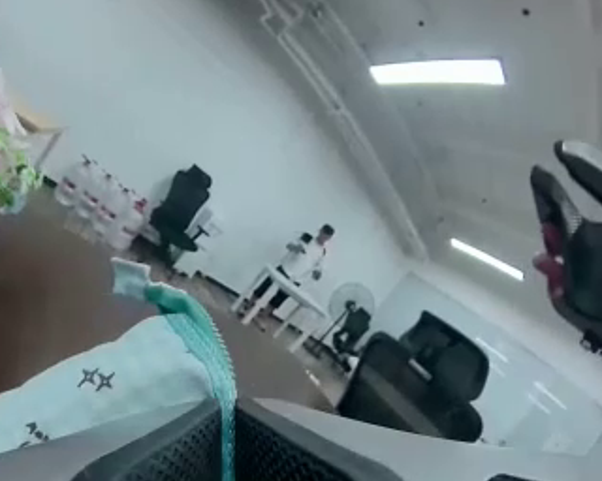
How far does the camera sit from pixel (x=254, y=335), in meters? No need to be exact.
0.77m

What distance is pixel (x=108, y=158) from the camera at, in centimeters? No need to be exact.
248cm

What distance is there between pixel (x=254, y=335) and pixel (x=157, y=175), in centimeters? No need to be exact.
272cm

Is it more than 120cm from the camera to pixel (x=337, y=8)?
yes

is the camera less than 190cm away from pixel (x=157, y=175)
no

